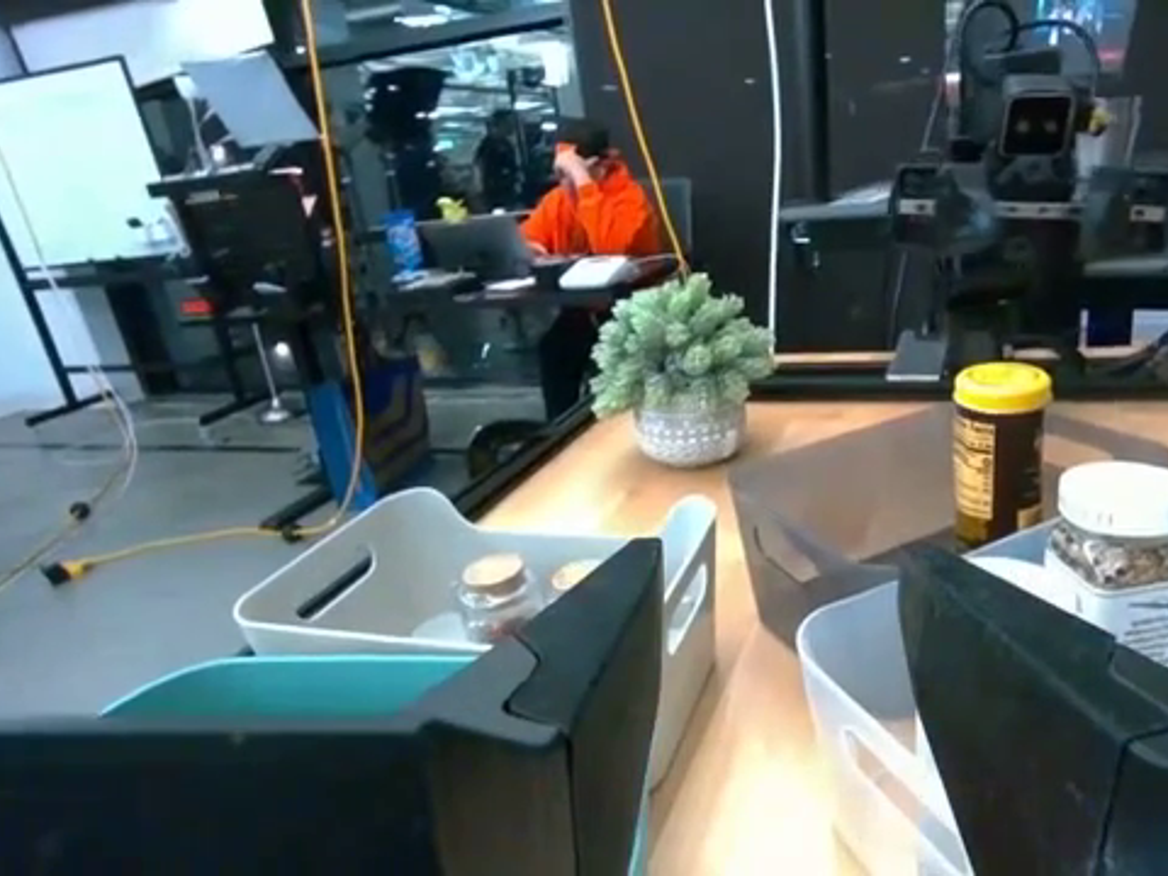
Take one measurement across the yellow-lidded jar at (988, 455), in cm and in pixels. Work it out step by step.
Actual span ≈ 4.1 cm
Edges: (955, 455), (1040, 455)
Span in the image = 1040 - 955 = 85 px
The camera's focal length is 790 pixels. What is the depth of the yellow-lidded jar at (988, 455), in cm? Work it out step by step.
Depth = focal length · actual span / span in the image = 790 · 4.1 / 85 = 38.1 cm
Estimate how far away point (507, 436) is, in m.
0.704
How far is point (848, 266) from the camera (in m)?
1.141
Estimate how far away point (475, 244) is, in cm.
227.9
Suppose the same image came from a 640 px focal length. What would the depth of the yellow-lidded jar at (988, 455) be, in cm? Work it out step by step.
Depth = focal length · actual span / span in the image = 640 · 4.1 / 85 = 30.9 cm
